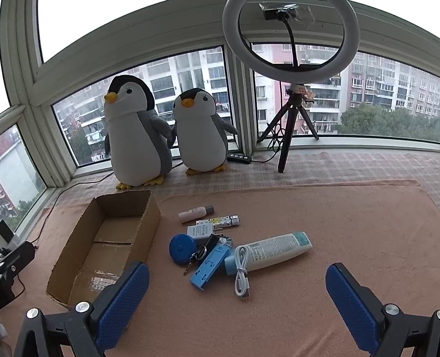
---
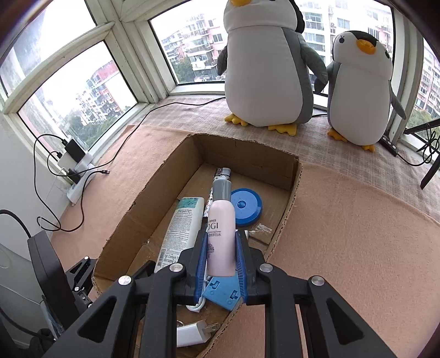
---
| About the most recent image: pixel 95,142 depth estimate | 440 mm |
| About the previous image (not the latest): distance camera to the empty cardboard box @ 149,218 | 372 mm |
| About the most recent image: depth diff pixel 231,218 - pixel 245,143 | -87 mm |
